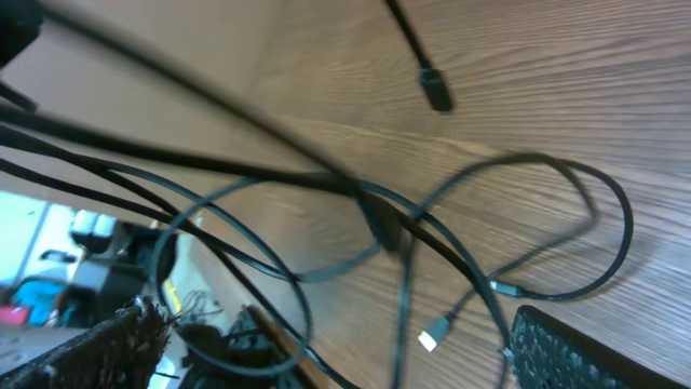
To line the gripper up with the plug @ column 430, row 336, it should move 0.09 metres right and 0.22 metres down.
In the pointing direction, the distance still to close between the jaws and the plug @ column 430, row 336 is 0.21 metres.
